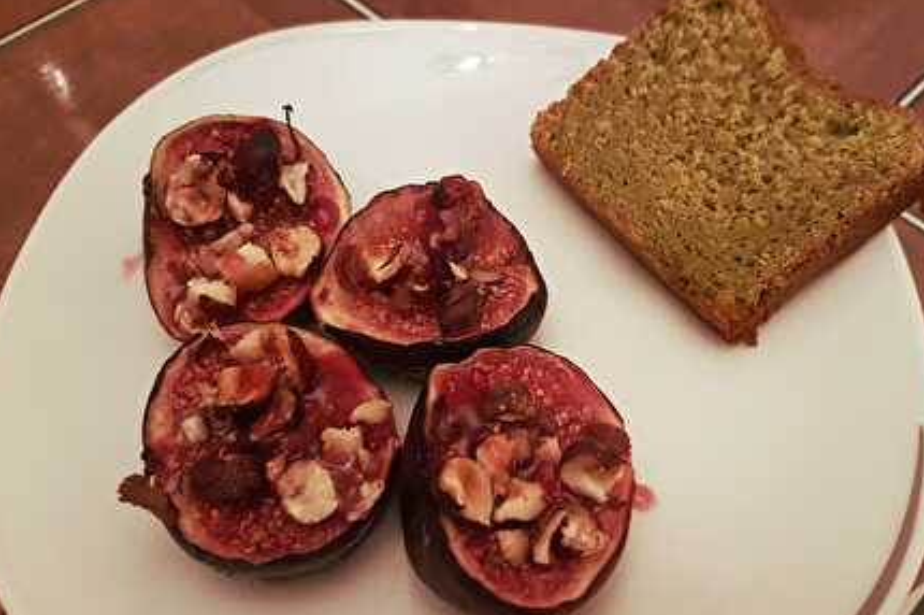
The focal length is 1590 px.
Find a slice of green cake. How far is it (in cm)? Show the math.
Pixel: (729, 153)
Endpoints: (570, 93), (897, 213)
Apparent size = sqrt((897 - 570)**2 + (213 - 93)**2) = 348 px
Physical size ~ 8.2 cm
Depth = focal length * physical size / apparent size = 1590 * 8.2 / 348 = 37.5 cm
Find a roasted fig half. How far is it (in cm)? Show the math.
Pixel: (265, 450)
Endpoints: (145, 426), (390, 474)
Apparent size = sqrt((390 - 145)**2 + (474 - 426)**2) = 250 px
Physical size ~ 4.9 cm
Depth = focal length * physical size / apparent size = 1590 * 4.9 / 250 = 31.2 cm
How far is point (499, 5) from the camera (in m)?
0.477
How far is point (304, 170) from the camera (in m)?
0.359
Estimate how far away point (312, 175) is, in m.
0.363
